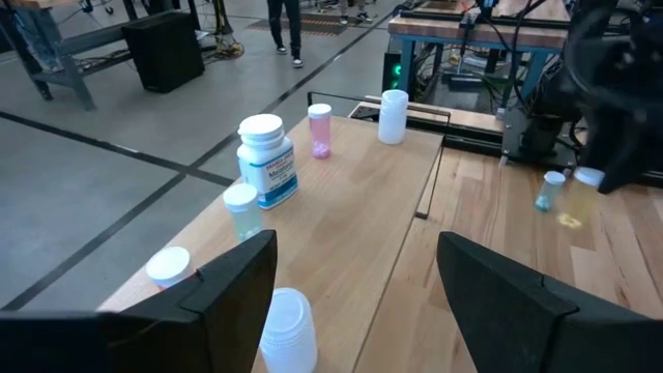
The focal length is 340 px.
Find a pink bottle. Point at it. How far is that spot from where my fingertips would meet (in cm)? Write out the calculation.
Where the fingertips would meet: at (364, 248), depth ≈ 11.0 cm
Pink bottle: at (319, 128), depth ≈ 39.0 cm
Forward = object depth - fingertip depth = 39.0 - 11.0 = 28.0 cm
Right of the fingertips ≈ -2.6 cm
Down from the fingertips ≈ -8.9 cm
Total distance = √(forward² + right² + down²) = √(28.0² + (-2.6)² + (-8.9)²) = 29.5 cm
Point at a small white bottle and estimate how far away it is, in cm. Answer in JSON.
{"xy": [287, 331], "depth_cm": 17.9}
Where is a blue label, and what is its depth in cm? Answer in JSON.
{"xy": [267, 160], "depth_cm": 30.9}
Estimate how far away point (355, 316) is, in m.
0.25
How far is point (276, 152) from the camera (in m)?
0.31
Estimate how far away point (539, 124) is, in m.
0.60
